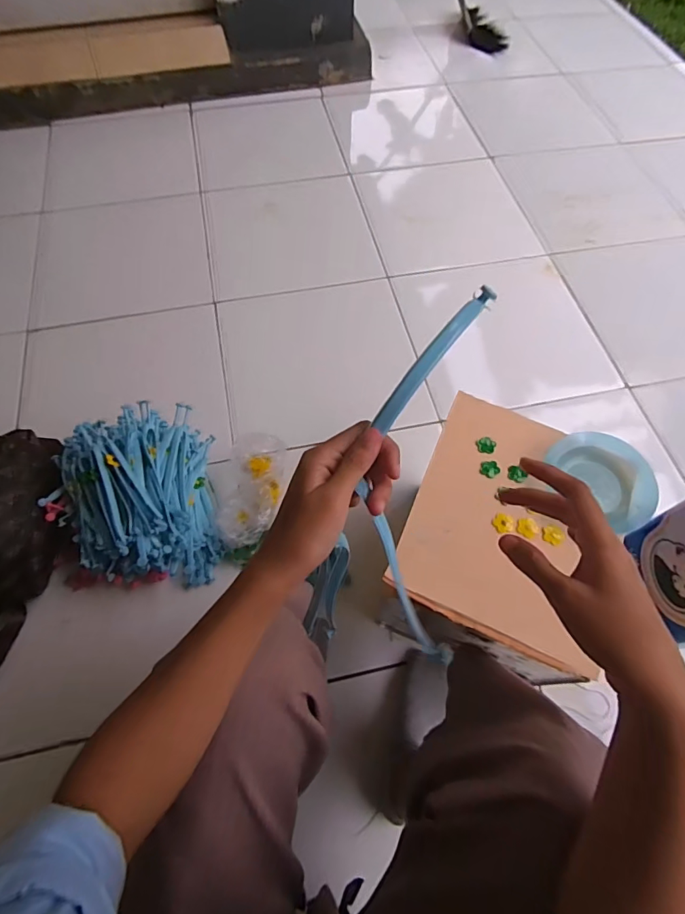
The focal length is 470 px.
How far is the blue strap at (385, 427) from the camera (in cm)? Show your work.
Edges: (482, 287), (432, 655)
Real span ≈ 24.4 cm
Span in the image = √((482 − 432)² + (655 − 287)²) = 371 px
Distance from the camera = focal length × real span ÷ span in the image = 470 × 24.4 ÷ 371 = 30.9 cm
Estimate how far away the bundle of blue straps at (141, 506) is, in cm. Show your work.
Edges: (142, 402), (142, 580)
Real span ≈ 27.6 cm
Span in the image = 580 − 402 = 178 px
Distance from the camera = focal length × real span ÷ span in the image = 470 × 27.6 ÷ 178 = 72.9 cm
